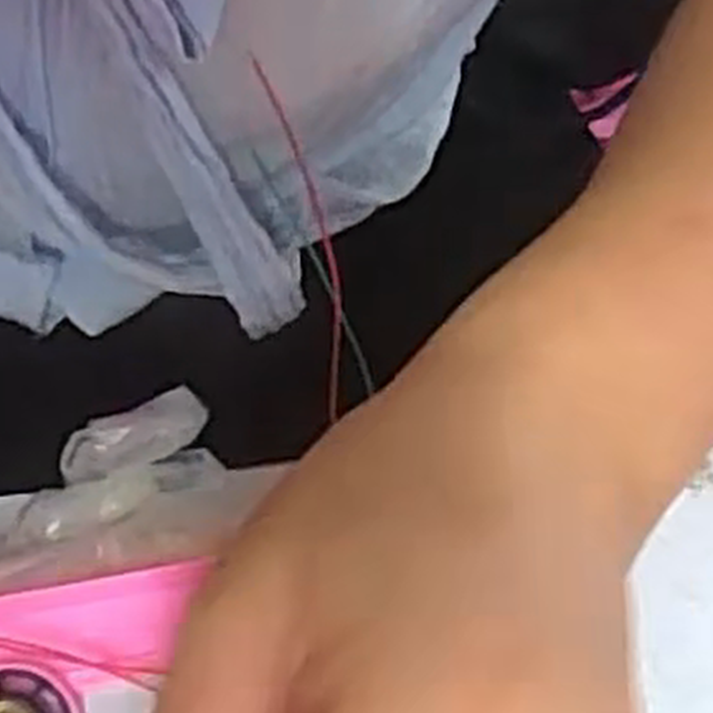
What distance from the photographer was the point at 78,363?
0.45 meters

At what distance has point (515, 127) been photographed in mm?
522

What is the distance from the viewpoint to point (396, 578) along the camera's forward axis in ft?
0.57

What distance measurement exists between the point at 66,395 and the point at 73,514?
0.538ft

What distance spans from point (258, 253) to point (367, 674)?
0.17m

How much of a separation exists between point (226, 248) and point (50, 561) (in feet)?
0.29

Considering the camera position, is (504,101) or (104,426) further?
(504,101)

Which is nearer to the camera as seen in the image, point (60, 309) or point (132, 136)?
point (132, 136)

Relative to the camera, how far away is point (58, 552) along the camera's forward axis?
282 mm

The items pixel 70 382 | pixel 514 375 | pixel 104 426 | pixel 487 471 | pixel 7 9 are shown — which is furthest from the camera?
pixel 70 382

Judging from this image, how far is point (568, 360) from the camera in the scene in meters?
0.22

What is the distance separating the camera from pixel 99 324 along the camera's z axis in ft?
1.23

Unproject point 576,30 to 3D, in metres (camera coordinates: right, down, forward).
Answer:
(0.082, -0.122, 0.474)

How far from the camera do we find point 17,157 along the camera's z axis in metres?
0.27

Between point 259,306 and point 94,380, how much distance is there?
0.437 ft

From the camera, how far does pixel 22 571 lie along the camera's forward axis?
0.916 ft

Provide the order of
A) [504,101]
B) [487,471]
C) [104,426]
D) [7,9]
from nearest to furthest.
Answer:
[487,471], [7,9], [104,426], [504,101]

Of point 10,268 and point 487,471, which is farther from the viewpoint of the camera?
point 10,268

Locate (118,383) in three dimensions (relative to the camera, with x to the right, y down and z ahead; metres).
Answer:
(-0.087, 0.010, 0.450)

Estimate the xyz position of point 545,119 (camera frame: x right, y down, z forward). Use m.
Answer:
(0.078, -0.098, 0.523)

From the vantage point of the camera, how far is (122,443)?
286mm

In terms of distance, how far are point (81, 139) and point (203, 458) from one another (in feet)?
0.28
